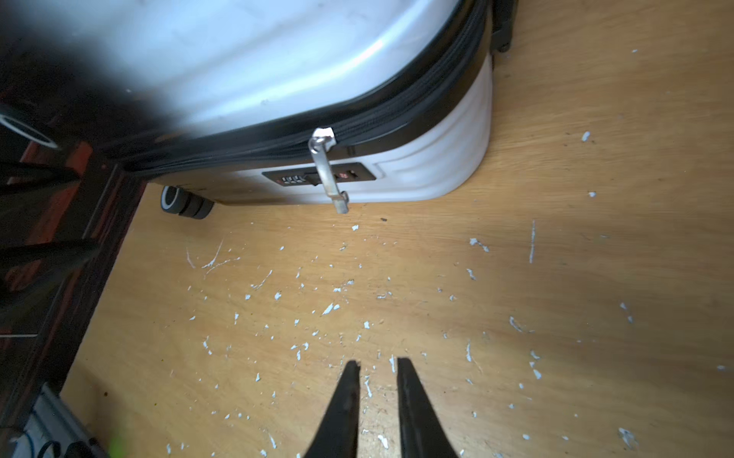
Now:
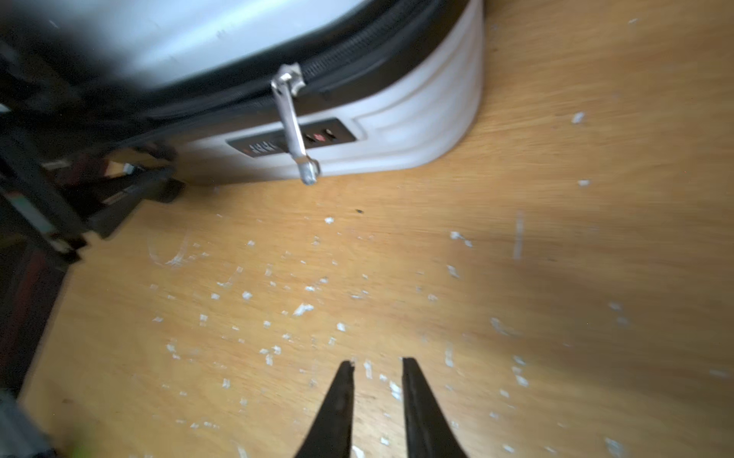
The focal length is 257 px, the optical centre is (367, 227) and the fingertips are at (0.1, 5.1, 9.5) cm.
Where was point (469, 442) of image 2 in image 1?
[489, 431]
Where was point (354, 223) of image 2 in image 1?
[379, 230]
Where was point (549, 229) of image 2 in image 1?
[561, 236]
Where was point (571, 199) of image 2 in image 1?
[580, 208]
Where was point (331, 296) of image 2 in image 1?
[358, 296]
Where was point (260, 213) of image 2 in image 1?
[291, 221]
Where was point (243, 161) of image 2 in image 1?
[275, 188]
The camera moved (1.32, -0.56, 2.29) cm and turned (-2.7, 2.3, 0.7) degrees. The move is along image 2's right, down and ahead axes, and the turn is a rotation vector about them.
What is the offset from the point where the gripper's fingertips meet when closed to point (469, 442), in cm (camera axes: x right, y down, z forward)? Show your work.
In image 1: (489, 431)
Lens distortion: small
Without the rotation = (489, 431) rotated by (2.7, -2.3, -0.7) degrees = (475, 407)
Parallax in y = 407 - 442 = -35 px
Pixels from centre = 407 - 227 = 180 px
Depth = (focal length * move down - pixels from centre * move ahead) / parallax = (257 * (-0.56) - 180 * 2.29) / (-35) = (-143.92 - 412.2) / (-35) = -556.12 / (-35) = 15.9 cm
Right of the camera ~ 6.3 cm
Down from the camera ~ 12.4 cm
From the fingertips = (right, down, depth) - fingertips = (6.3, 12.4, 15.9) - (0.1, 5.1, 9.5) = (6.2, 7.3, 6.4) cm
If I closed now, would that point be between the fingertips? no
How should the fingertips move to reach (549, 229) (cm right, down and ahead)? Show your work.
In image 1: (561, 236)
Lens distortion: small
Without the rotation = (561, 236) rotated by (2.7, -2.3, -0.7) degrees = (545, 222)
Parallax in y = 222 - 229 = -7 px, too small to triangulate
Estimated depth ~ 17.1 cm
Right of the camera = (x - centre x) * depth / focal length = (549 - 367) * 17.1 / 257 = 12.1 cm
Down from the camera = (y - centre y) * depth / focal length = (229 - 227) * 17.1 / 257 = 0.1 cm
From the fingertips = (right, down, depth) - fingertips = (12.1, 0.1, 17.1) - (0.1, 5.1, 9.5) = (12.0, -5.0, 7.6) cm
If I closed now, would that point be between the fingertips? no
